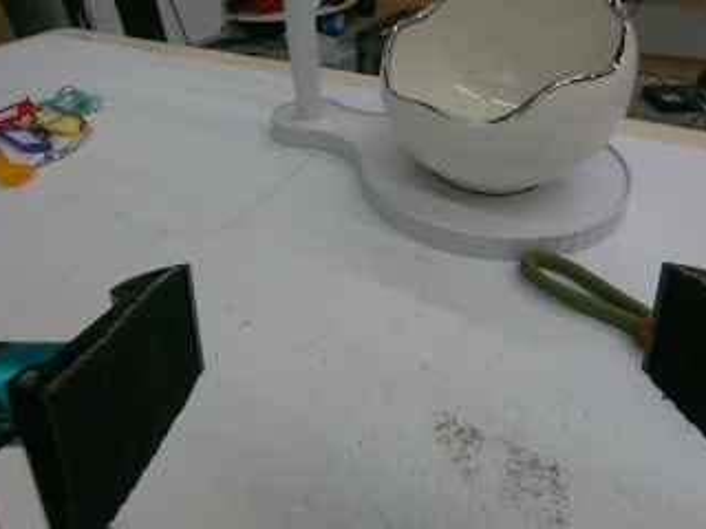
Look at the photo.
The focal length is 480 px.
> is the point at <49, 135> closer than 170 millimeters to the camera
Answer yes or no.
no
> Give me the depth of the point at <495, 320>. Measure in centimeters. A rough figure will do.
~22 centimeters
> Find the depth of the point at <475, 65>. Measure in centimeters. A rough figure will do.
~31 centimeters
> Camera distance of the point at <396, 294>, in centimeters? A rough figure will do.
~24 centimeters
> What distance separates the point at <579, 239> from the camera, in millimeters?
~251 millimeters
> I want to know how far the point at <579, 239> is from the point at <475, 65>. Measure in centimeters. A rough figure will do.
~13 centimeters
